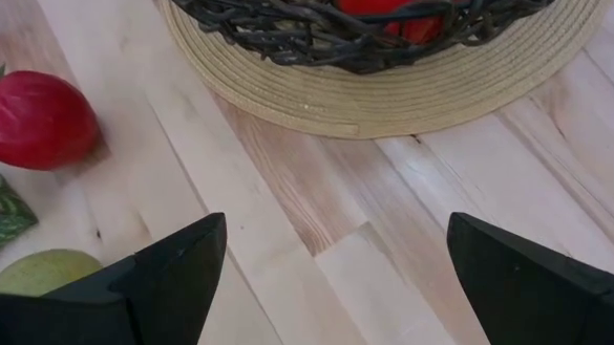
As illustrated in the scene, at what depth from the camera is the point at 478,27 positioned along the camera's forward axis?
16.1cm

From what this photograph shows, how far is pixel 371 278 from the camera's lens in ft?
0.699

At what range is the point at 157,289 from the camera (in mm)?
68

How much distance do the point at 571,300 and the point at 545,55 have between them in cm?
23.5

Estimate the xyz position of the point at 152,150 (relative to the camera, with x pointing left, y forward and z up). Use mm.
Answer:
(116, 255, 17)

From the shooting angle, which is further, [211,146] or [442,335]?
[211,146]

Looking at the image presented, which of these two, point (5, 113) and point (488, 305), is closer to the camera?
point (488, 305)

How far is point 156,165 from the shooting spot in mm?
251

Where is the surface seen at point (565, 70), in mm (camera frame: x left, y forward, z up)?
(-177, 231, 70)

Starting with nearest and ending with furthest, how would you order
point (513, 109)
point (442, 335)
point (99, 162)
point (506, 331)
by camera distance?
point (506, 331), point (442, 335), point (513, 109), point (99, 162)

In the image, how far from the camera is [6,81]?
0.206 meters

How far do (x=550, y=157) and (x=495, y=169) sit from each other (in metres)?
0.035

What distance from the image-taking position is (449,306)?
203 mm

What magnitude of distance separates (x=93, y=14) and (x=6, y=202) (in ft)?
0.565

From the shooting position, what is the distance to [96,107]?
0.270 m

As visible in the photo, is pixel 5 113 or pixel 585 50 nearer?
pixel 5 113

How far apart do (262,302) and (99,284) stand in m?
0.168

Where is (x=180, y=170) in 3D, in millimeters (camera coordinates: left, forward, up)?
(92, 248, 2)

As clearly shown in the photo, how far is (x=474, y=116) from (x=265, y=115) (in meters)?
0.146

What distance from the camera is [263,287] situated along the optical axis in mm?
220

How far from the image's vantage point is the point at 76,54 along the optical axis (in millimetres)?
286

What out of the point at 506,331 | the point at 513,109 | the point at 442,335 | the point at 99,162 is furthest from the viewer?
the point at 99,162

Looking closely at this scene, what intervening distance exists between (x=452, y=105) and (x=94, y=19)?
30.3 centimetres
